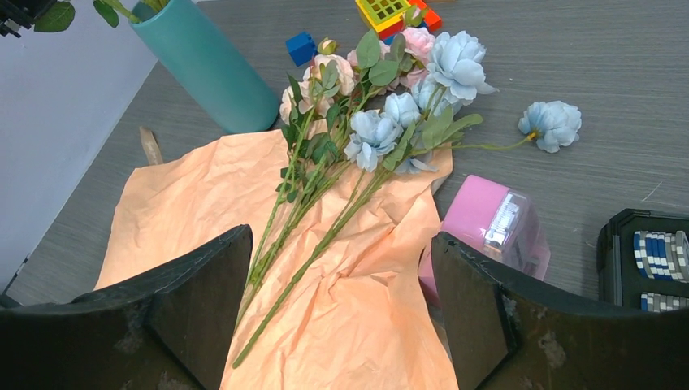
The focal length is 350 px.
sideways move to the vase near (185, 40)	Left: 18.6 centimeters
the pink box near (491, 218) left-right relation to gripper	Right
remaining fingertip advance to the vase near (185, 40)	31.8 centimeters
fingers to the pink box near (491, 218) forward along the approach axis	3.0 centimeters
